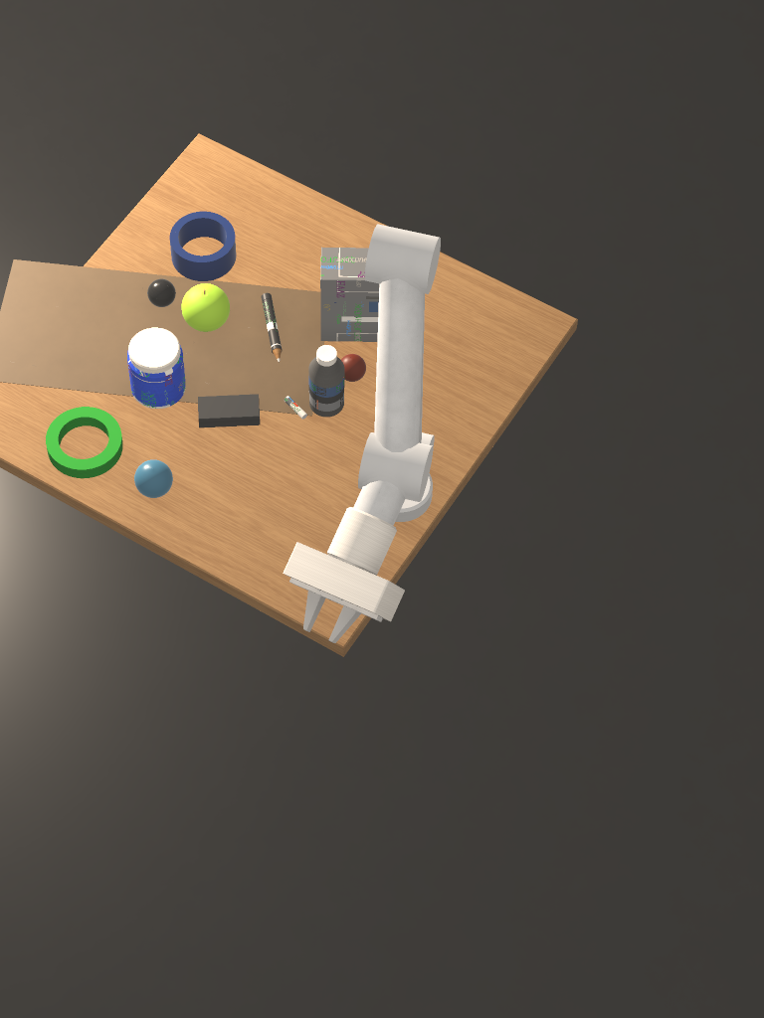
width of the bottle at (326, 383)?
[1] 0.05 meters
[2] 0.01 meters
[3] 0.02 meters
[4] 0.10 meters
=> [1] 0.05 meters
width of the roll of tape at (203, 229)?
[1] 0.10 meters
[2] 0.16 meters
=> [1] 0.10 meters
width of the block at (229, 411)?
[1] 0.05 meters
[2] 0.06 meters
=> [1] 0.05 meters
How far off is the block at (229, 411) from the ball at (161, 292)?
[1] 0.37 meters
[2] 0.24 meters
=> [2] 0.24 meters
